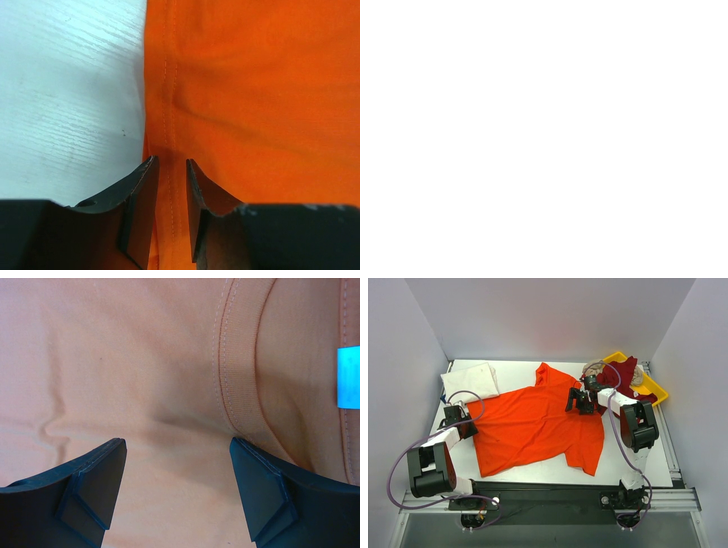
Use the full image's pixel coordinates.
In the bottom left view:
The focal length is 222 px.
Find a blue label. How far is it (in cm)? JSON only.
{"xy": [348, 376], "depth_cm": 10.6}
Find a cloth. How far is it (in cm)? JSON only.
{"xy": [140, 362], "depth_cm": 15.4}
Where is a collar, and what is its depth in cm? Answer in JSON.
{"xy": [239, 390], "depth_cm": 13.3}
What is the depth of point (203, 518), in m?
0.192
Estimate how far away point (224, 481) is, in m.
0.167
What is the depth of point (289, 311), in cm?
10.8
